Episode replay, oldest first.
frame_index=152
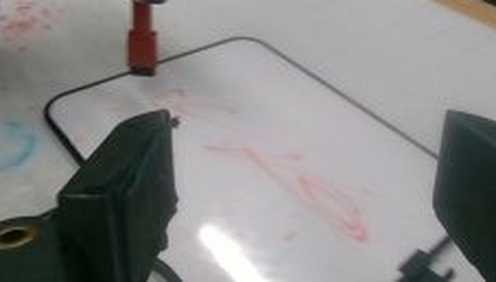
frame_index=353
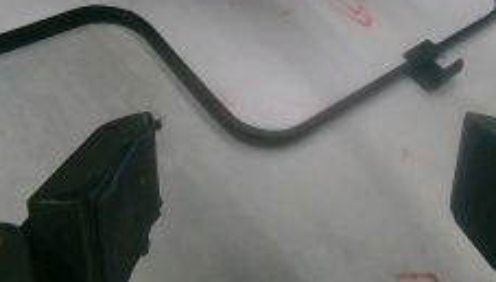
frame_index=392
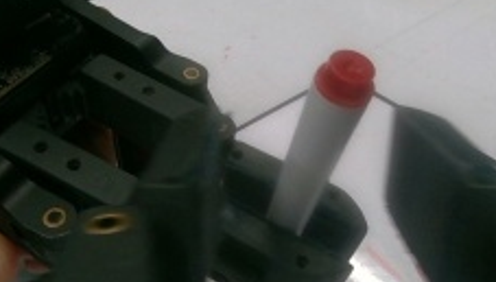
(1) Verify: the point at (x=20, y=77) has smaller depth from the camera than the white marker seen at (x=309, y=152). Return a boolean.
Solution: False
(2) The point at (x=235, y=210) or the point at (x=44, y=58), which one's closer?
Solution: The point at (x=235, y=210)
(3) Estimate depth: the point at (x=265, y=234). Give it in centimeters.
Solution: Roughly 11.1 cm
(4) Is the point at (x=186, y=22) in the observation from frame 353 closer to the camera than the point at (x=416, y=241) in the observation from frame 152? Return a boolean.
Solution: True
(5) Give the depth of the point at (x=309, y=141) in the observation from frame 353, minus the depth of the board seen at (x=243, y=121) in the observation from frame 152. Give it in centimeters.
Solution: -11.6 cm
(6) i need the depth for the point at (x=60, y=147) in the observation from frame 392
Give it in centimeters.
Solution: Roughly 11.9 cm
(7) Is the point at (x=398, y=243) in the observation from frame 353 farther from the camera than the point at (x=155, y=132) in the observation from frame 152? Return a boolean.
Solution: True
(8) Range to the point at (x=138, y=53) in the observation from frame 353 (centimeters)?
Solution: Roughly 16.9 cm
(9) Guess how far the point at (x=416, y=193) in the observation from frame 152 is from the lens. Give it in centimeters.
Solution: Roughly 24.1 cm
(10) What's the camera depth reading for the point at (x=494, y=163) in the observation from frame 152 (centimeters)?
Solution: Roughly 8.2 cm
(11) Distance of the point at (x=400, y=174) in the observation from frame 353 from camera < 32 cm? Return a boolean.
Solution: True
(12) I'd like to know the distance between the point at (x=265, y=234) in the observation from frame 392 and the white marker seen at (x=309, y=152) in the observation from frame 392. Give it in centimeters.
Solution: Roughly 3.4 cm
